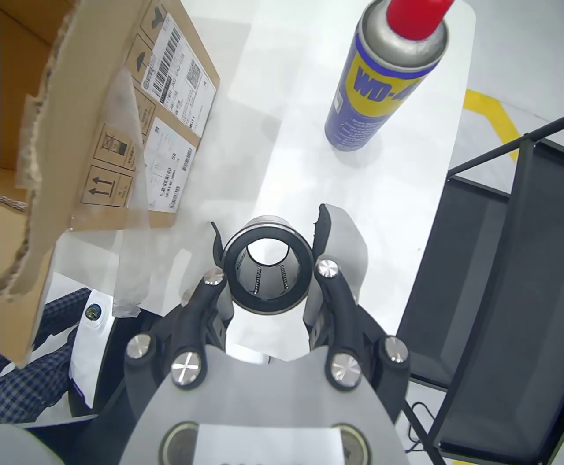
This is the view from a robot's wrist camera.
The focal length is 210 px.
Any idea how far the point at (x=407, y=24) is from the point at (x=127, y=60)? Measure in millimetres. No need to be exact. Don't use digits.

Two hundred millimetres

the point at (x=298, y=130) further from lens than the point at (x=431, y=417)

No

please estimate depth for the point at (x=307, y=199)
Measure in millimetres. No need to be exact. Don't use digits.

Two hundred ninety-three millimetres

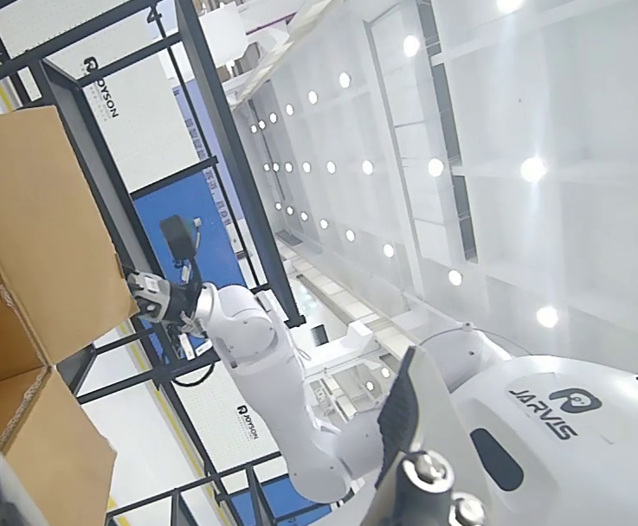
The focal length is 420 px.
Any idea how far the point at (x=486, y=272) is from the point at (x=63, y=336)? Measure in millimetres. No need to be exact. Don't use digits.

Five thousand seven hundred fifty millimetres

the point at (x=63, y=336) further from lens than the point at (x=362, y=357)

No

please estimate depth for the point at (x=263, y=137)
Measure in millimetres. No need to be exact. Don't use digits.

Six thousand seven hundred fifty-seven millimetres

